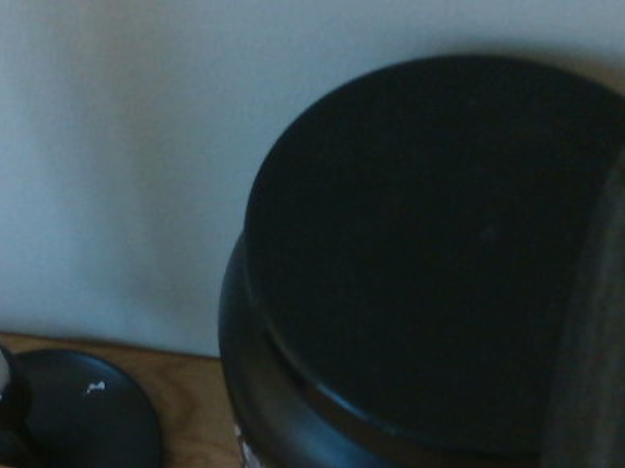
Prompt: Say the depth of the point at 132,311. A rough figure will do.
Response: ~427 mm

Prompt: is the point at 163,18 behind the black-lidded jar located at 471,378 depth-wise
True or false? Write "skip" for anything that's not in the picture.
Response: true

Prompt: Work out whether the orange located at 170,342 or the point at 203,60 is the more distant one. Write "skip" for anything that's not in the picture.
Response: skip

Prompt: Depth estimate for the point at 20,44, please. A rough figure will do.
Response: ~285 mm

